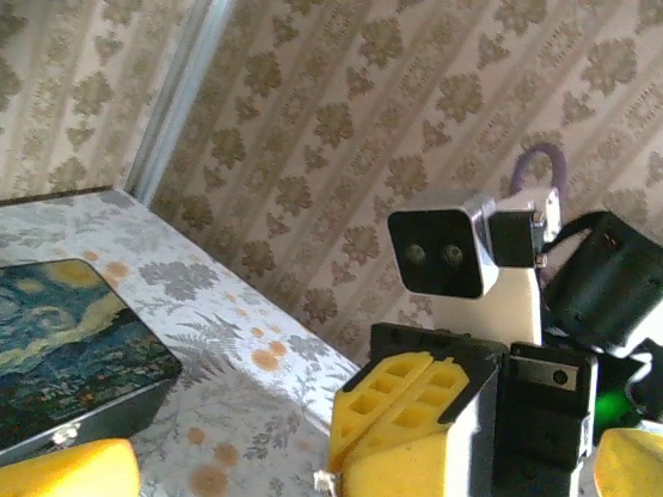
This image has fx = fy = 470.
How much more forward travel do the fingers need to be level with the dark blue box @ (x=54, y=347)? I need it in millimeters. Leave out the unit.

261

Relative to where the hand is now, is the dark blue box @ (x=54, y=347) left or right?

left

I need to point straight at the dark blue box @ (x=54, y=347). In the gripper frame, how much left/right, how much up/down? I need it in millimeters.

260 left / 145 down

